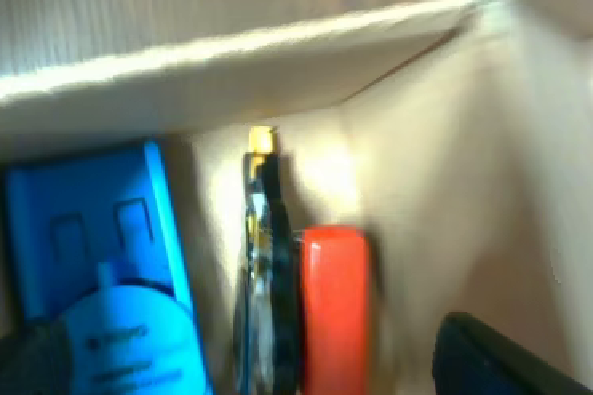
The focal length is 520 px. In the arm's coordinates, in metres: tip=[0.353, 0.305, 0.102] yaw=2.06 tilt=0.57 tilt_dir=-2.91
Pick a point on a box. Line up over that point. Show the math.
Box: at (425, 96)
Spot straight below the gripper: (207, 289)
Offset right in the image ≈ 0.054 m
Offset up in the image ≈ 0.059 m
Image right, in the arm's axes = (cos(yaw), sin(yaw)) = (cos(2.06), sin(2.06)) = (-0.470, 0.883)
Image up, in the arm's axes = (-sin(yaw), cos(yaw)) = (-0.883, -0.470)
Move = offset right × image right + offset up × image up = 0.054 × (-0.470, 0.883) + 0.059 × (-0.883, -0.470) = (-0.077, 0.020) m
New position = tip + move = (0.353, 0.305) + (-0.077, 0.020) = (0.276, 0.325) m
Distance to move = √((-0.077)² + 0.020²) = 0.080 m
Lined up before the move (within 0.02 m)? 0.080 ≥ 0.02, so no
